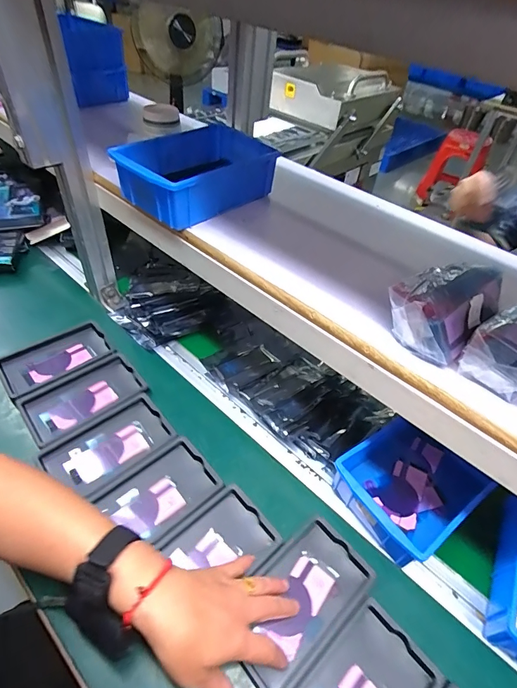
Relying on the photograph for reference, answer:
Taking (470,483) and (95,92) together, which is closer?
(470,483)

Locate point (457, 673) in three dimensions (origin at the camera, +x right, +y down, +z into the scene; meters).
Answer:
(0.208, 0.344, 0.400)

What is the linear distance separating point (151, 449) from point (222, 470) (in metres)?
0.100

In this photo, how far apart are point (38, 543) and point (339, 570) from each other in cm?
30.8

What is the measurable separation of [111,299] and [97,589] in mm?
505

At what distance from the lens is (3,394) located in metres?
0.555

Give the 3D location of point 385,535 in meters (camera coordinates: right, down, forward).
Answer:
(0.147, 0.222, 0.442)

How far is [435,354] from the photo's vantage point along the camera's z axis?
1.128 ft

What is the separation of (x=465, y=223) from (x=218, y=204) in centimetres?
48.2

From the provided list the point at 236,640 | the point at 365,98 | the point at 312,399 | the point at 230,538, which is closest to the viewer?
the point at 236,640

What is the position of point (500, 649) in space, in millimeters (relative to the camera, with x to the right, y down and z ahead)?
(250, 316, 395)

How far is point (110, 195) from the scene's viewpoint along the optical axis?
1.833 ft

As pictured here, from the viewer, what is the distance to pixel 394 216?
567 millimetres

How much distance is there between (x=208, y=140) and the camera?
1.823 feet

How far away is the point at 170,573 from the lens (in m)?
0.332

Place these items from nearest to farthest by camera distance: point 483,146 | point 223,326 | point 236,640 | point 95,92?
point 236,640, point 223,326, point 95,92, point 483,146

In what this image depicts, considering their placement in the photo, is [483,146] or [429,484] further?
[483,146]

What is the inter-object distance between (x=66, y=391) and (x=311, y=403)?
36.0 centimetres

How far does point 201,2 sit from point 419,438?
0.579 metres

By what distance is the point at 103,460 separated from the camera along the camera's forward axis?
49.8 centimetres

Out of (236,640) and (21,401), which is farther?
(21,401)

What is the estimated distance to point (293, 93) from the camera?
1406mm

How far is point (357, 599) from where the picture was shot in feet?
1.335
